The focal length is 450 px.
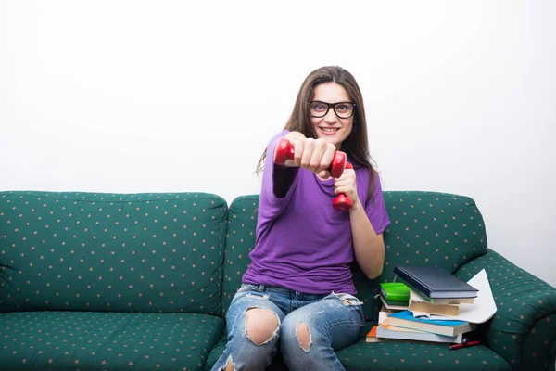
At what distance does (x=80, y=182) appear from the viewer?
216cm

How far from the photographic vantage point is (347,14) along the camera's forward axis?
206cm

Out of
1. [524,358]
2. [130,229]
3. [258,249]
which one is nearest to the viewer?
[524,358]

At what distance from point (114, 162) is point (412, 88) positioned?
4.76 feet

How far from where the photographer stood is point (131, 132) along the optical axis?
2127mm

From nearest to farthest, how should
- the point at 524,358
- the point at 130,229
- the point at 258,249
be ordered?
the point at 524,358, the point at 258,249, the point at 130,229

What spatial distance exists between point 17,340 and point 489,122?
2.08 metres

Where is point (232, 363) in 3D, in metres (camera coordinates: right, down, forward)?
(-0.12, 0.47, 1.19)

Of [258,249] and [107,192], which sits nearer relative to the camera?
[258,249]

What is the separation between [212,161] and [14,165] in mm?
978

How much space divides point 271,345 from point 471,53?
1605 millimetres

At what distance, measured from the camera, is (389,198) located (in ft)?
6.20

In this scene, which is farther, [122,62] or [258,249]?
[122,62]

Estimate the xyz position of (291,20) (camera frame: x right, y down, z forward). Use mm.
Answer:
(62, -763, 2070)

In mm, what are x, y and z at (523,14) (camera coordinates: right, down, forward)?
(1112, -776, 2025)

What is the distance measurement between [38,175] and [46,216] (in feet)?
1.28

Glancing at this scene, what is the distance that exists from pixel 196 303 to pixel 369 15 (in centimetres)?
148

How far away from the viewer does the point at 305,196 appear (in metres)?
1.51

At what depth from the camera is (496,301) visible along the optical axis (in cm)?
143

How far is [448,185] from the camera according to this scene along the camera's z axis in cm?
209

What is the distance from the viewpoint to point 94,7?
212 cm

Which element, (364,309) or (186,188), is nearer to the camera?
(364,309)

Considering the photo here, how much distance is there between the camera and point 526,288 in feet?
4.65
